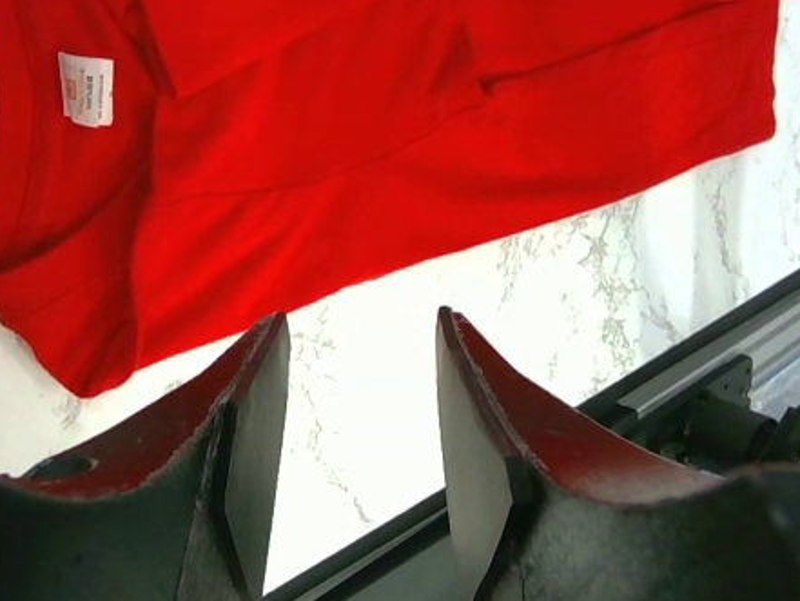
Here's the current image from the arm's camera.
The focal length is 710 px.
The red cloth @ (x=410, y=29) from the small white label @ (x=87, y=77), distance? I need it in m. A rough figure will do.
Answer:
0.17m.
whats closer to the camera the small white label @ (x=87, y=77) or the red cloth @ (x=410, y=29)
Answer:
The small white label.
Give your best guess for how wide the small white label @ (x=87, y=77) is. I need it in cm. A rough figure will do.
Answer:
2cm.
